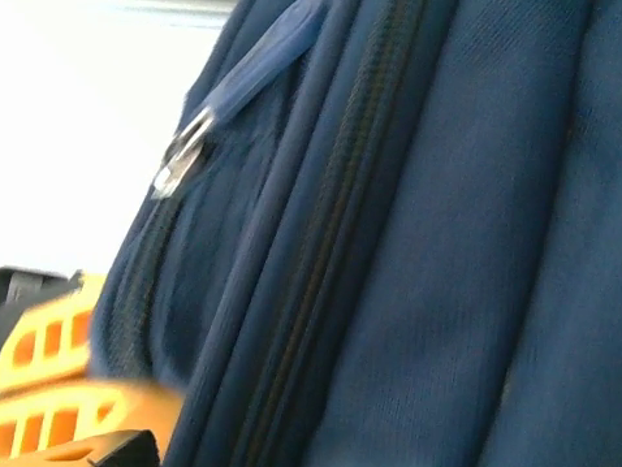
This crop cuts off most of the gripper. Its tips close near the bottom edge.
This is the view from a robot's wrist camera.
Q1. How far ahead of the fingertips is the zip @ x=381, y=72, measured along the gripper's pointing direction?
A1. 0.8 centimetres

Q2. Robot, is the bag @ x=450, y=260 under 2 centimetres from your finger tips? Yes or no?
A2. No

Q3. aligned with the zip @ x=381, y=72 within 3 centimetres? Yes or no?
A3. No

